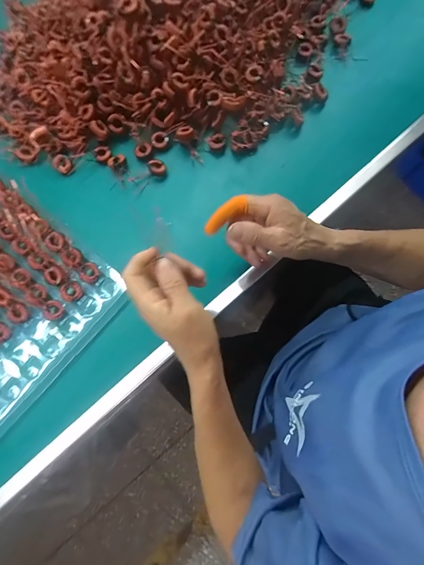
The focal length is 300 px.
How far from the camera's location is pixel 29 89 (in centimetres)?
44.1

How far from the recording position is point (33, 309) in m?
0.395

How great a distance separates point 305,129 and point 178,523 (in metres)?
1.169

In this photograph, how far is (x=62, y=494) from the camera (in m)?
0.696

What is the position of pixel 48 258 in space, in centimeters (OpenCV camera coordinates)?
(-22.3, -3.3, 40.7)

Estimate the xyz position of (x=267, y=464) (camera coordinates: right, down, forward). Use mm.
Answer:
(88, 290, 475)

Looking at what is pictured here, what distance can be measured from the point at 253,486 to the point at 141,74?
1.759ft

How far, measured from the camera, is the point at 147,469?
0.999 metres

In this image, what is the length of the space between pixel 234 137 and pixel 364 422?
0.382 meters

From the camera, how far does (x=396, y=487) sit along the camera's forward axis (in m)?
0.185

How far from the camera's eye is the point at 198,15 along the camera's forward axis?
0.402 metres

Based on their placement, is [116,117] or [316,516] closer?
[316,516]

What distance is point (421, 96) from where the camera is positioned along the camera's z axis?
804 mm

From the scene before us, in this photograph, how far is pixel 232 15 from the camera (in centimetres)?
44.5

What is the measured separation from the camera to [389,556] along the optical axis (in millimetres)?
169

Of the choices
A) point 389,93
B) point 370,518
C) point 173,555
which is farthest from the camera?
point 173,555

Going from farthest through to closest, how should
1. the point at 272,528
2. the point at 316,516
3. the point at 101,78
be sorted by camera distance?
the point at 101,78
the point at 272,528
the point at 316,516

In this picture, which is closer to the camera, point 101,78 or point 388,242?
point 388,242

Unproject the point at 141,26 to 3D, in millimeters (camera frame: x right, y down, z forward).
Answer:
(-96, -348, 405)

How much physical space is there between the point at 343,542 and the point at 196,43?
21.67 inches

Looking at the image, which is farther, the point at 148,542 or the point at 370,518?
the point at 148,542

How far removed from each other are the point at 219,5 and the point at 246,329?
0.885 metres

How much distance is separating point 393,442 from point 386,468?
0.017 meters
